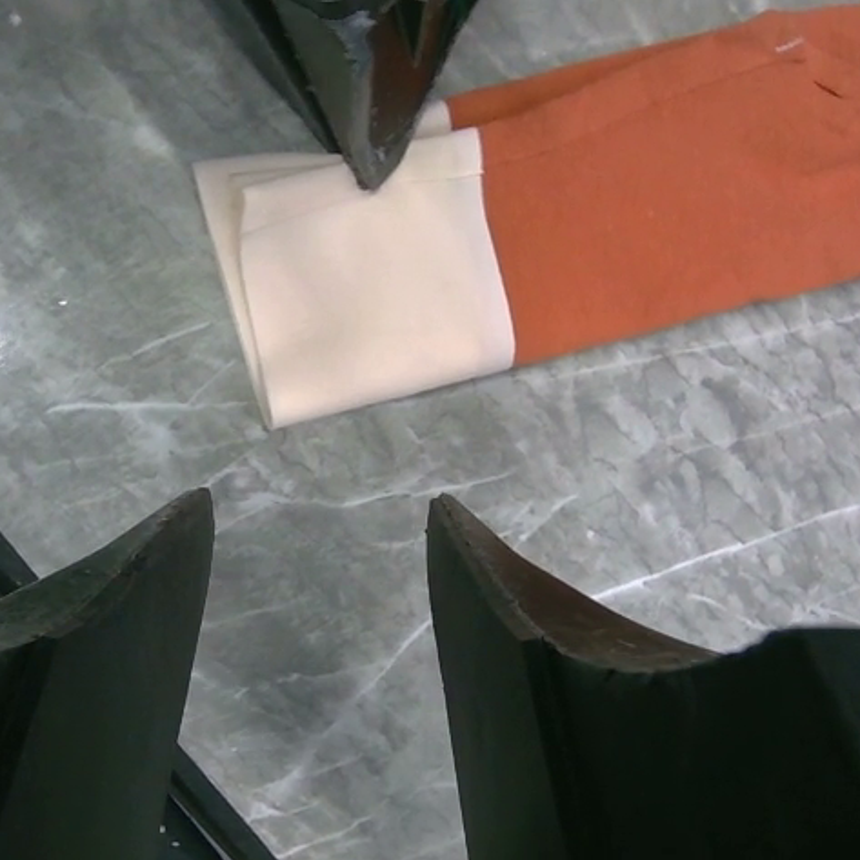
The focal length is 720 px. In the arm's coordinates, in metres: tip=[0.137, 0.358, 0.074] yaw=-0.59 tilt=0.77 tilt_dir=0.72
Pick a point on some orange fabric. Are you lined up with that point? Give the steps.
Orange fabric: at (713, 171)
Where the gripper would land if it went straight down: (273, 456)
Offset right in the image ≈ 0.138 m
Offset up in the image ≈ 0.085 m
Image right, in the arm's axes = (cos(yaw), sin(yaw)) = (cos(-0.59), sin(-0.59)) = (0.831, -0.556)
Image up, in the arm's axes = (-sin(yaw), cos(yaw)) = (0.556, 0.831)
Move = offset right · image right + offset up · image up = 0.138 · (0.831, -0.556) + 0.085 · (0.556, 0.831) = (0.162, -0.006) m
Target = tip + move = (0.137, 0.358) + (0.162, -0.006) = (0.299, 0.352) m
Length of the move = √(0.162² + (-0.006)²) = 0.162 m
Lined up (within 0.02 m)? 0.162 ≥ 0.02, so no
